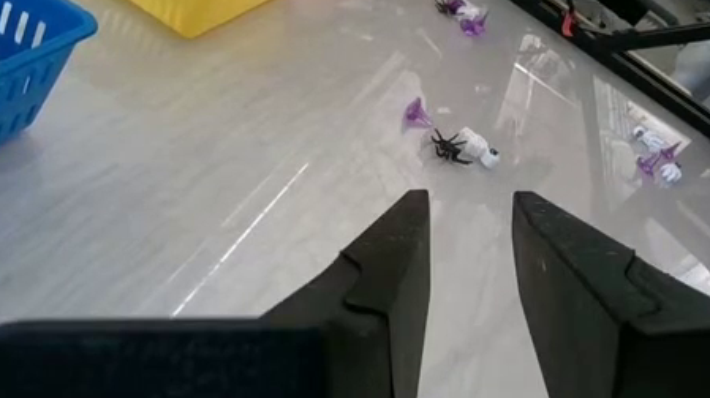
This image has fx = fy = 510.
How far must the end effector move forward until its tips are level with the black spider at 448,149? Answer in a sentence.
To be level with the black spider at 448,149, the gripper must still advance 23.6cm.
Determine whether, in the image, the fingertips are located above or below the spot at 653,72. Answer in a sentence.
The fingertips appear below the spot at 653,72 in the image.
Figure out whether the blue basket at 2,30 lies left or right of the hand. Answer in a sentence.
Aligning the TCP with the blue basket requires a shift to the left.
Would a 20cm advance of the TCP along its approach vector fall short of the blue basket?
No
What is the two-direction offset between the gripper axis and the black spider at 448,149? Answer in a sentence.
To center the black spider at 448,149 on the tool axis, the gripper moves 0.4cm to the right and 8.4cm down.
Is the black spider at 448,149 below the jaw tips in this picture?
No.
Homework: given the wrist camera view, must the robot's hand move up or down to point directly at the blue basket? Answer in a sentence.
As shown by the wrist cam, the gripper reaches the blue basket in aim by moving up.
